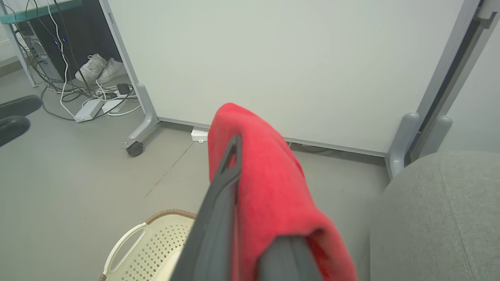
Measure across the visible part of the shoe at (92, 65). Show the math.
Real size ≈ 18.7 cm
Endpoints: (84, 78), (100, 56)
Apparent size = √((100 − 84)² + (78 − 56)²) = 27 px
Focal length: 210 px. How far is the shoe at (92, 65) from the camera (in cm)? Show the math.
Depth = focal length × real size ÷ apparent size = 210 × 18.7 ÷ 27 = 145.4 cm
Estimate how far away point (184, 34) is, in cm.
65.7
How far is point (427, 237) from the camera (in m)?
0.26
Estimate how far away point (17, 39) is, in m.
1.33
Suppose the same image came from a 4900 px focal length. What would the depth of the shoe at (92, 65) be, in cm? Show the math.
Depth = focal length × real size ÷ apparent size = 4900 × 18.7 ÷ 27 = 3393.7 cm
